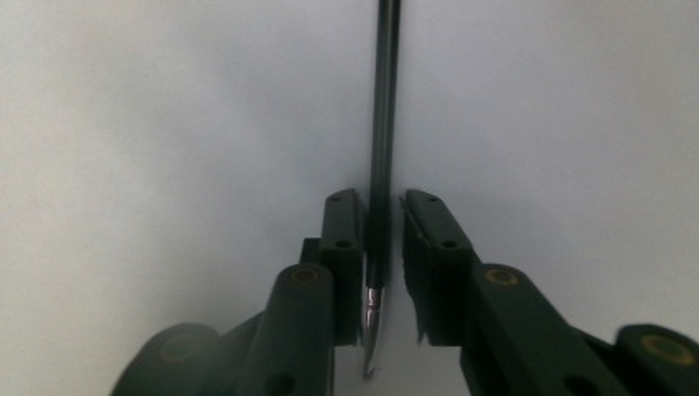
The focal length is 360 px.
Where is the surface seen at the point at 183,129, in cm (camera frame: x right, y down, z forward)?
(-4.7, -1.9, 10.2)

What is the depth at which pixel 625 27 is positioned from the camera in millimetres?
93

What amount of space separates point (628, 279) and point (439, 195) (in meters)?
0.07

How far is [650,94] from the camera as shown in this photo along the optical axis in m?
0.10

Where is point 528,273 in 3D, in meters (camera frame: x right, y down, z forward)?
(0.056, 0.024, 0.110)

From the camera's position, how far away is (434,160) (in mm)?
103

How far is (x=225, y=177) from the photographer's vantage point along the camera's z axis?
0.10m

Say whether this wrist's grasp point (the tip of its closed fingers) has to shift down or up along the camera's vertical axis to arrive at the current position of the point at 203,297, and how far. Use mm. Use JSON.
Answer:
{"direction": "down", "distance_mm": 26}

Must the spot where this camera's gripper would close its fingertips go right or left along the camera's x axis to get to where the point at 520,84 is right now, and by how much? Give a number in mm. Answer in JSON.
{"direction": "right", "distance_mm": 38}

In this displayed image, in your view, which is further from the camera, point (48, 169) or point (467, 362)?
point (48, 169)

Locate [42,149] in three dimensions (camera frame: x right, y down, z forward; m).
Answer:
(-0.090, -0.014, 0.104)

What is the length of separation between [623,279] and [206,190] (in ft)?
0.43

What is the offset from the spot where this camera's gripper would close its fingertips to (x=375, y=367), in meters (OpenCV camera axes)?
(0.000, 0.050, 0.006)

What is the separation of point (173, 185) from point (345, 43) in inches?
2.53

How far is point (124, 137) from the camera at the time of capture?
10.3 centimetres

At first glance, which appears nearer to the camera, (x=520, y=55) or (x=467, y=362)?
(x=467, y=362)

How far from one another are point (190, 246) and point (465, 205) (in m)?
0.09

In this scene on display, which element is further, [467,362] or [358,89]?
[358,89]

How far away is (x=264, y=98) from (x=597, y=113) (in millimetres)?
92

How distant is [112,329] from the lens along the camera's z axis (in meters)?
0.12

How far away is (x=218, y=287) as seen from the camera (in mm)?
114

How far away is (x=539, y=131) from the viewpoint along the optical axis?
0.10 metres

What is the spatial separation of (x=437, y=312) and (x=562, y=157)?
0.208ft

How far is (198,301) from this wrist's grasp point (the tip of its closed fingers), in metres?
0.06

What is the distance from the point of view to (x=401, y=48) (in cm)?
9.5
